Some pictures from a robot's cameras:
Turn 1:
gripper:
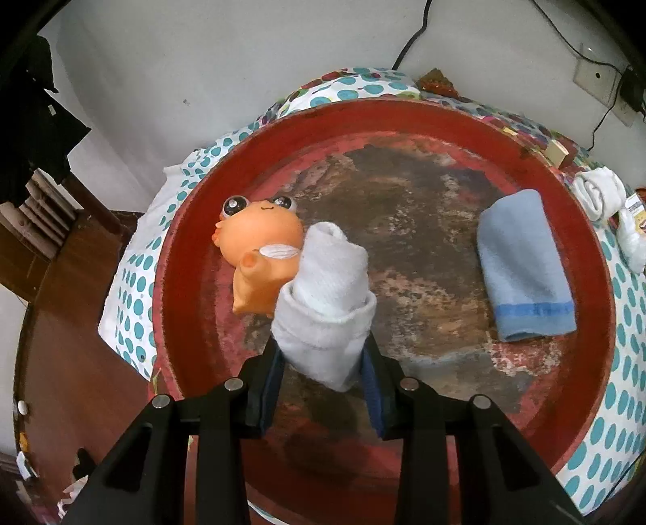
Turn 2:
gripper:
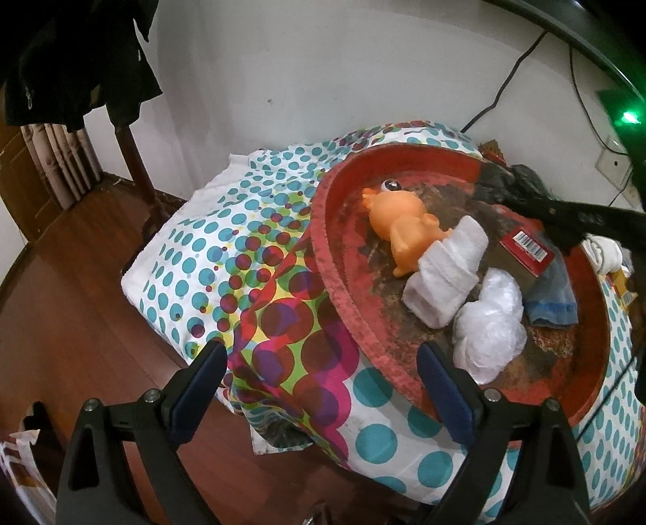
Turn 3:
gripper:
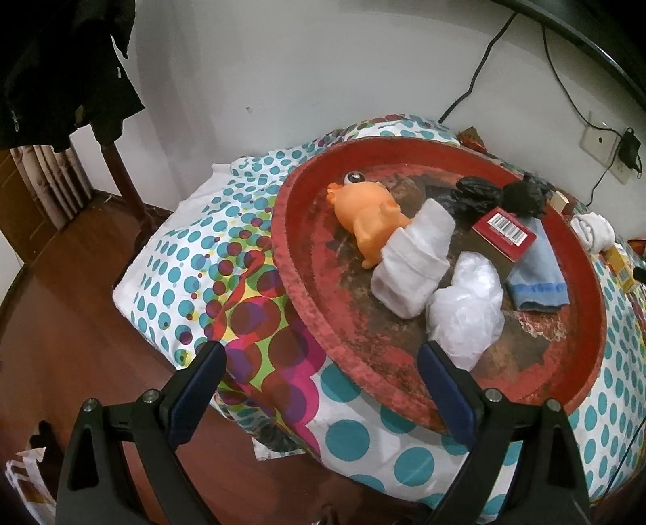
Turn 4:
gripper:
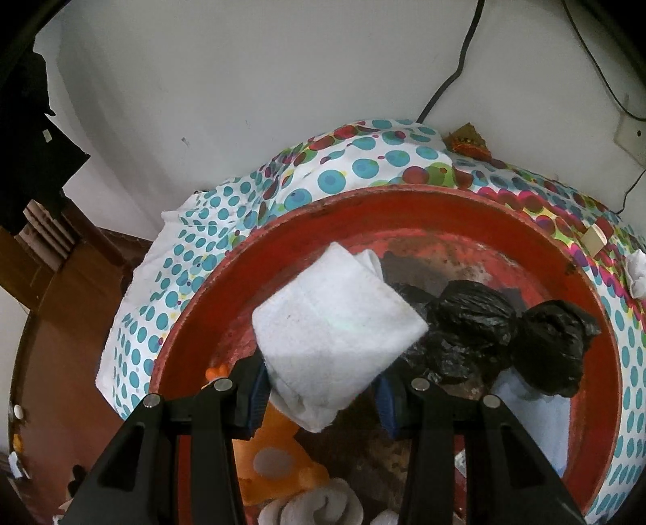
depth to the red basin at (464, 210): 17.0 centimeters.
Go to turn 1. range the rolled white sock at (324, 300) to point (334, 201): 11.8 centimeters.
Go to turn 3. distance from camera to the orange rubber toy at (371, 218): 15.6 centimeters.
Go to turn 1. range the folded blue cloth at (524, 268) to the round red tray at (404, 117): 18.6 centimeters.
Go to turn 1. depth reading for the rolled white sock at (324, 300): 9.0 centimeters.
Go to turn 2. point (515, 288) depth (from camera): 13.5 centimeters.
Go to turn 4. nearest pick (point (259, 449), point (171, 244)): Point (259, 449).
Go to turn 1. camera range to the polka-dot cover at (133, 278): 31.9 centimeters.
